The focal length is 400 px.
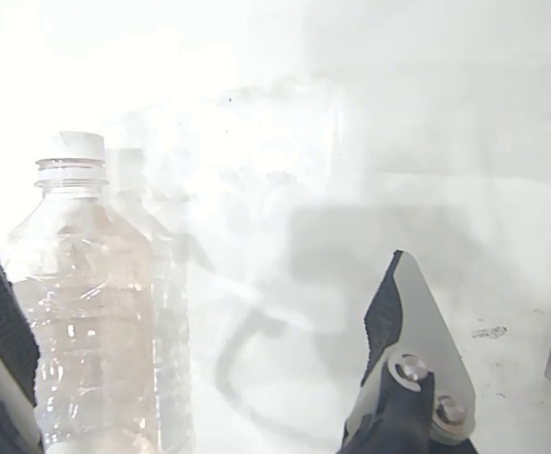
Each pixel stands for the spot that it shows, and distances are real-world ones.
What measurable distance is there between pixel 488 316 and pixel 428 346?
0.344 ft

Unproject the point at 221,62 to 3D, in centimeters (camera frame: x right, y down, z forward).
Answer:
(-2.4, -7.6, 18.3)

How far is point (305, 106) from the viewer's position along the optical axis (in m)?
0.182

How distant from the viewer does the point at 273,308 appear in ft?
0.624

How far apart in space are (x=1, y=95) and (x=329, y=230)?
0.187 metres

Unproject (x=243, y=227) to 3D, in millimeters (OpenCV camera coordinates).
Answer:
(-15, 0, 188)

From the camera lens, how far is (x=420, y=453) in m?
0.072

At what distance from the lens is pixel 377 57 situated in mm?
178

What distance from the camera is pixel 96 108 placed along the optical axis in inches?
7.43

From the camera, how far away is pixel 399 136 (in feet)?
0.592

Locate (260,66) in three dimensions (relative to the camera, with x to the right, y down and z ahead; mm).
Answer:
(-6, -72, 182)

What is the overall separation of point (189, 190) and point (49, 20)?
0.386 feet

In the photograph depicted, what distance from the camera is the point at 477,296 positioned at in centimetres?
18.3

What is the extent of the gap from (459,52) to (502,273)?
0.301 ft

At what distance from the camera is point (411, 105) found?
0.179 meters

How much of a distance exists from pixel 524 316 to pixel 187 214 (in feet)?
0.494

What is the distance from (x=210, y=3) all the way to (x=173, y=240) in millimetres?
112

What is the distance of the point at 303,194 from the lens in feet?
0.607
